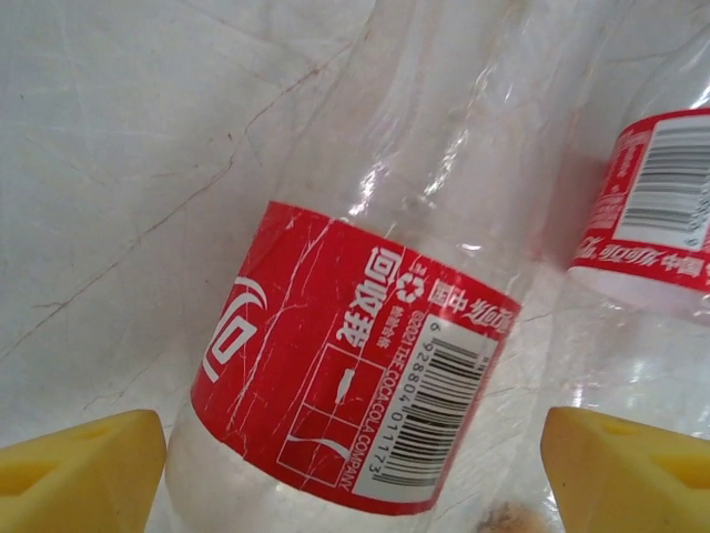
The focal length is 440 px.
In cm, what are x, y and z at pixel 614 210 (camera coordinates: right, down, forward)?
(7.3, -1.6, 11.9)

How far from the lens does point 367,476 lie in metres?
0.074

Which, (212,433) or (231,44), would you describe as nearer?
(212,433)

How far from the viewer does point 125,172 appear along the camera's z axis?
11.8 cm

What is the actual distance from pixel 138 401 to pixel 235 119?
0.279 ft

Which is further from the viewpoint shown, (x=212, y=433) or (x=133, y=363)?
(x=133, y=363)

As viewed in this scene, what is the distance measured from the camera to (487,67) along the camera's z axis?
13.7 centimetres

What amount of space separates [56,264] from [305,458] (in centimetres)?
9.0

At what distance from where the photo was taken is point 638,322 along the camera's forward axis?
0.159 m

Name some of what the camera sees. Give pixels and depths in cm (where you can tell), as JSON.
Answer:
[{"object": "clear bottle", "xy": [355, 366]}, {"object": "neighbour bottle", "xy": [648, 211], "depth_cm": 11.0}]

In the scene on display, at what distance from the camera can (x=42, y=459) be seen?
6.9 centimetres

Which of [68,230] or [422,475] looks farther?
[68,230]

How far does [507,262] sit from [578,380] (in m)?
0.053

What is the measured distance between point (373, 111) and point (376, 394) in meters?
0.089

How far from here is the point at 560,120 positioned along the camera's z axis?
145mm

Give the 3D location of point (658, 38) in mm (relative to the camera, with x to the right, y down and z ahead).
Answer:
(108, -80, 150)

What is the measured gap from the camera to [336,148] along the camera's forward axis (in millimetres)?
129

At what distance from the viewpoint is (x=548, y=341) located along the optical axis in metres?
0.151
